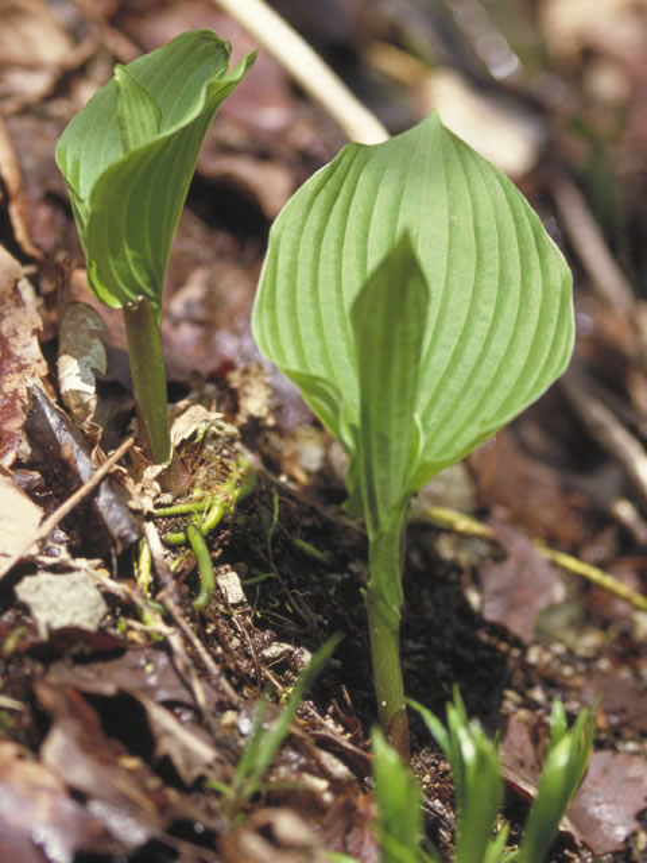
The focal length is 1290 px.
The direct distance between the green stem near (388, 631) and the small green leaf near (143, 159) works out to 10.5 cm.
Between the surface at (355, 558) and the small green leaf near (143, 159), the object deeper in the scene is the surface at (355, 558).
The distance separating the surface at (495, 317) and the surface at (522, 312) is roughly 0.6 cm.
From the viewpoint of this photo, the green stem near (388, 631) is 26.1 cm away.
